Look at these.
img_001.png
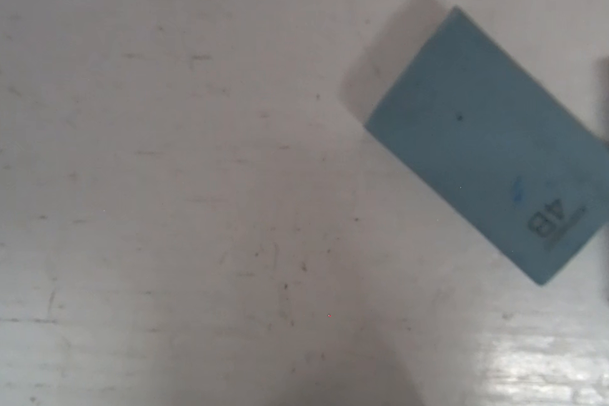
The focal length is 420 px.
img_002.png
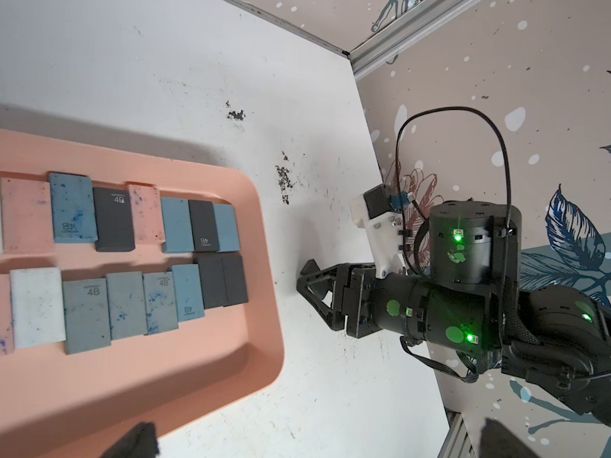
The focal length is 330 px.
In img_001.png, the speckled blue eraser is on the right.
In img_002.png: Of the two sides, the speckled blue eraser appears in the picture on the left.
